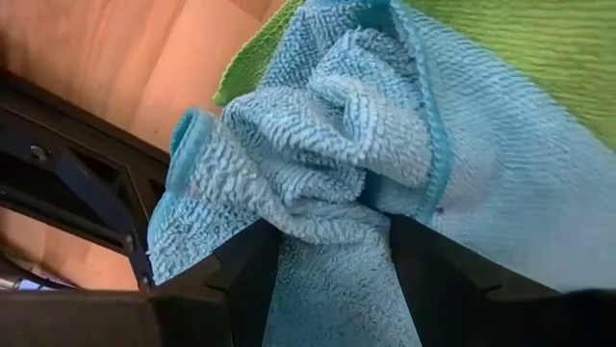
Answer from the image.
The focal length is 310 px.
How far would the fingers have to move in a straight line to touch the lime green microfiber towel at pixel (551, 35), in cm? Number only. 8.7
Left/right offset of the turquoise towel at pixel (390, 123) with respect to the end effector, in cm? Number only. Positive means right. 1.3
